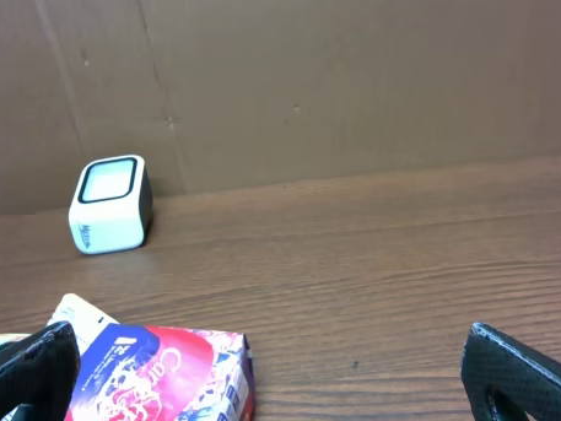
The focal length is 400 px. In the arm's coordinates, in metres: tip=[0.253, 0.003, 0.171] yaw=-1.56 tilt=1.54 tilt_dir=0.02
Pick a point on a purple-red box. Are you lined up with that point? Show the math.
Purple-red box: at (167, 372)
Going straight down, the gripper lands: below the image
Gap right in the image ≈ -0.082 m
Gap up in the image ≈ 0.106 m
Image right, in the arm's axes = (cos(yaw), sin(yaw)) = (cos(-1.56), sin(-1.56)) = (0.011, -1.000)
Image up, in the arm's axes = (-sin(yaw), cos(yaw)) = (1.000, 0.011)
Move = gap right × image right + gap up × image up = -0.082 × (0.011, -1.000) + 0.106 × (1.000, 0.011) = (0.105, 0.083) m
Goal = tip + move = (0.253, 0.003) + (0.105, 0.083) = (0.358, 0.086) m
Distance to move = √(0.105² + 0.083²) = 0.134 m
Lined up (within 0.02 m)? 0.134 ≥ 0.02, so no
